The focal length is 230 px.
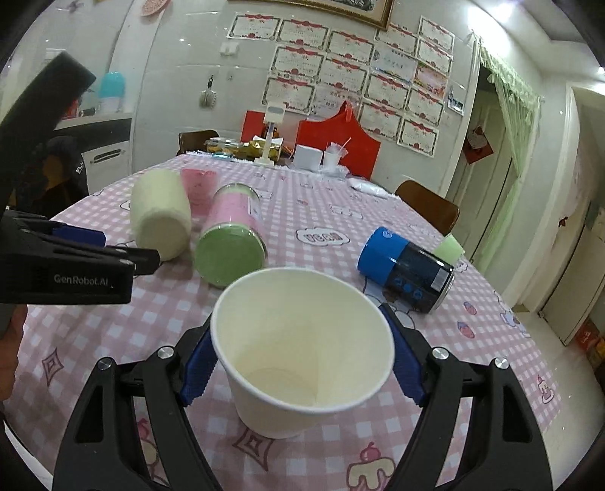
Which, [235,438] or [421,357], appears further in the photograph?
[235,438]

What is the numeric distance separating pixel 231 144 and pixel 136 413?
924 mm

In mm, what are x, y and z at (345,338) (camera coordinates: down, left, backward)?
(47, -22, -110)

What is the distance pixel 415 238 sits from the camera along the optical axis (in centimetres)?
48.5

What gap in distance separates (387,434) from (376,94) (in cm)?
145.3

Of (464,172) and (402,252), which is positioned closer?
(402,252)

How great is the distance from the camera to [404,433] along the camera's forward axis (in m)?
0.115

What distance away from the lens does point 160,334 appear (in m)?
0.147

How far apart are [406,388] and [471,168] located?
2515 mm

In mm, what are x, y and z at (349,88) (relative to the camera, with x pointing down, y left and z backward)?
(-885, -270, -1080)

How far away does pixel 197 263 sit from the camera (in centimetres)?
19.3

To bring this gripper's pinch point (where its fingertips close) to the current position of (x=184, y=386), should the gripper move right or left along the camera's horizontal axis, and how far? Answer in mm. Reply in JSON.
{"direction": "left", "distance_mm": 40}

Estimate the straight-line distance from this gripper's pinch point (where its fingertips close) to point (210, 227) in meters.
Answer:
0.111

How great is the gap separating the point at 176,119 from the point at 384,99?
4.050 feet

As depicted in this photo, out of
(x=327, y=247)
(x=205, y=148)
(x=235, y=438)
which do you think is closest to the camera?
(x=235, y=438)

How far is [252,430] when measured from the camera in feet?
0.345

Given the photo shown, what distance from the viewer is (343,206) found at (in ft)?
1.820

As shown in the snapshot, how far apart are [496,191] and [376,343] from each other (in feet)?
7.850

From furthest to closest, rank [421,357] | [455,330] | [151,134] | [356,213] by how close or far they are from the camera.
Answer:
1. [151,134]
2. [356,213]
3. [455,330]
4. [421,357]

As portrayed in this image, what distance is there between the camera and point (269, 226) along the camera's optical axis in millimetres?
359

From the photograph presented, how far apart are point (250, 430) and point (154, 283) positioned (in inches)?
6.24

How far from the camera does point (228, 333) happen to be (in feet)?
0.298

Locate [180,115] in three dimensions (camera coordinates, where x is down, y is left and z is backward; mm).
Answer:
(-774, 723, -1091)

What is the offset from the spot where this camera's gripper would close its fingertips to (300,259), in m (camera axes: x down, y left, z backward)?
(-0.019, 0.004, -0.167)

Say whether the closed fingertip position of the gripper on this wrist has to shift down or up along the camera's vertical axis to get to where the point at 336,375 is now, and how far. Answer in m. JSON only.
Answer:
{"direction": "down", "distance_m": 0.033}

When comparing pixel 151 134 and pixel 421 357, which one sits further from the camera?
pixel 151 134

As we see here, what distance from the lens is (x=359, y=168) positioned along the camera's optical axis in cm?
110.9
